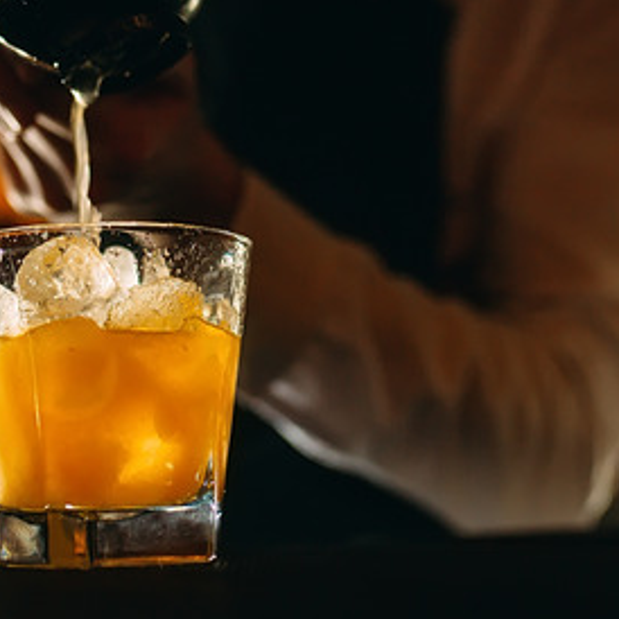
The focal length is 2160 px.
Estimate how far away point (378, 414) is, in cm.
86.1
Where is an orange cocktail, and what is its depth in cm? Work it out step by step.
Location: (98, 391)
Endpoints: (80, 563), (116, 224)
Apparent span = sqrt((116 - 80)^2 + (563 - 224)^2) = 341 px
Physical span ≈ 9.8 cm
Depth = focal length * physical span / apparent span = 2160 * 9.8 / 341 = 62.1 cm
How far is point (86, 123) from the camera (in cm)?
70.4
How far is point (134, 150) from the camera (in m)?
0.710
